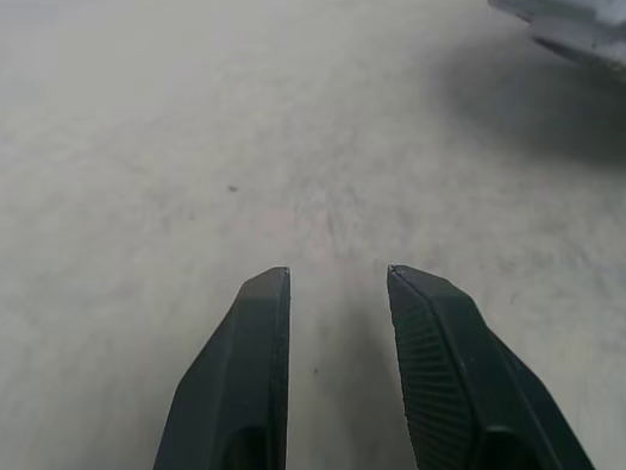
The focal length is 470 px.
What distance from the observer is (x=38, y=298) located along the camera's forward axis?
125 millimetres

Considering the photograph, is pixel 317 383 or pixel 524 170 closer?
pixel 317 383

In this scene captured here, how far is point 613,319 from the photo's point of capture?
0.115 m

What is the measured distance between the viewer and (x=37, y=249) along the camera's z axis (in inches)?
5.39

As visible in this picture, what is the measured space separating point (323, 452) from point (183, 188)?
9.6cm

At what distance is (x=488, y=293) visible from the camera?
0.397 ft

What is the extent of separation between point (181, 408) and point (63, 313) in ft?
0.252

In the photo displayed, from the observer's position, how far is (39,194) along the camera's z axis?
154 mm

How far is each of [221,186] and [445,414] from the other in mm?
107

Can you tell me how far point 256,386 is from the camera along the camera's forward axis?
0.206 ft

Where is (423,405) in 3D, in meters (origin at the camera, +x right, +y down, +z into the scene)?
(0.018, 0.028, 0.077)

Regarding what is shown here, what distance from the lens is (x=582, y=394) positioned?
103mm

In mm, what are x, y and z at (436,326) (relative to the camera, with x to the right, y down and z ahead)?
(19, 14, 72)

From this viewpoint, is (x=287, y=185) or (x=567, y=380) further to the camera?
(x=287, y=185)

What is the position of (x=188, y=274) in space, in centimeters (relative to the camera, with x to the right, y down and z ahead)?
(-3.5, 1.1, 12.9)

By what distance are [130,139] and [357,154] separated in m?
0.084

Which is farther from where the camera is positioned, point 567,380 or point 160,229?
point 160,229

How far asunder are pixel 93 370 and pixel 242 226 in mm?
57

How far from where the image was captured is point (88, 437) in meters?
0.099

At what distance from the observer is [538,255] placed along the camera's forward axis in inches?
5.06
